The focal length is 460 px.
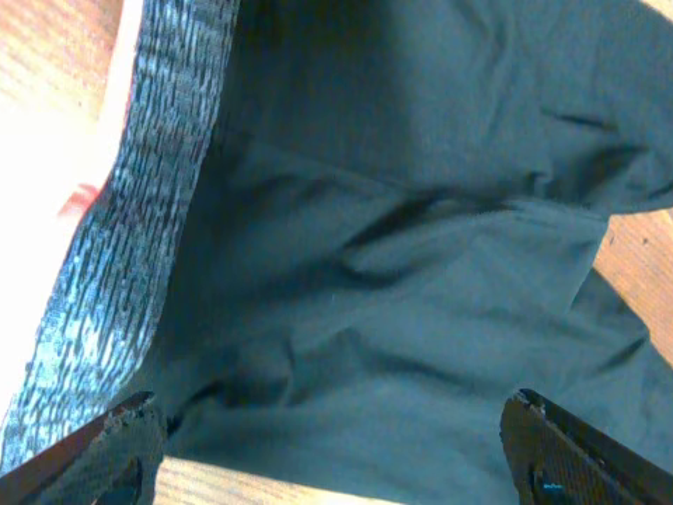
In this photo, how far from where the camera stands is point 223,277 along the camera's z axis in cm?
21.9

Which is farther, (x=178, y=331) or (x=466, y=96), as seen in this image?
(x=466, y=96)

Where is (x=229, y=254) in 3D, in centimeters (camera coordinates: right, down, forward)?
(-5.2, 0.1, 21.9)

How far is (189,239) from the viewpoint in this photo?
211mm

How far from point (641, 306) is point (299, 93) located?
31.2cm

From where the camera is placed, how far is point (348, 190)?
0.790 ft

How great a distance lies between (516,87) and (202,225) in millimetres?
204

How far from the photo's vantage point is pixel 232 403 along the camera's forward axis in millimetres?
228

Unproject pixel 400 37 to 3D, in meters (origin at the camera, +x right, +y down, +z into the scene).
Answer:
(0.034, -0.114, 0.241)

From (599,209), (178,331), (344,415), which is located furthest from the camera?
(599,209)

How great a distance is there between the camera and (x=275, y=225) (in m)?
0.23

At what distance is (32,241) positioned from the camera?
0.613ft

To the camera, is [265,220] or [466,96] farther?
[466,96]

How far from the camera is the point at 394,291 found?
0.26m

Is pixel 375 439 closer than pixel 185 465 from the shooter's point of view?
No

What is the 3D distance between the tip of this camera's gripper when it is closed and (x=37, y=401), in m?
0.12

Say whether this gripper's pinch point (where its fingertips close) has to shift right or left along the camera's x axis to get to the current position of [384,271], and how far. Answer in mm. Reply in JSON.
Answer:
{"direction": "right", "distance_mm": 28}

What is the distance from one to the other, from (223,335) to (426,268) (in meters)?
0.12

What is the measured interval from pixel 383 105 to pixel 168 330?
0.16 meters

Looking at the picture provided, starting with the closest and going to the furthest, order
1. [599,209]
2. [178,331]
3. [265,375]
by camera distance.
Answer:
[178,331]
[265,375]
[599,209]

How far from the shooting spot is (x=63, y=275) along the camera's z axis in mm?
147

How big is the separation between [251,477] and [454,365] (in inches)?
5.37

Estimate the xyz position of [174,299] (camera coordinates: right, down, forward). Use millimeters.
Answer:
(-75, 22, 211)

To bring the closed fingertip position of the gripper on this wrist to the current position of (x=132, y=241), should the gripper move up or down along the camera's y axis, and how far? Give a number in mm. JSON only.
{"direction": "up", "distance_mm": 38}

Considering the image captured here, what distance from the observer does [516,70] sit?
27.5cm

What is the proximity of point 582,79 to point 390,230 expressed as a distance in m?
0.17

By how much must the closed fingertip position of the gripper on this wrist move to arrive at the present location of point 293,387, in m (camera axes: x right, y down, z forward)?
(-0.022, 0.038, 0.146)
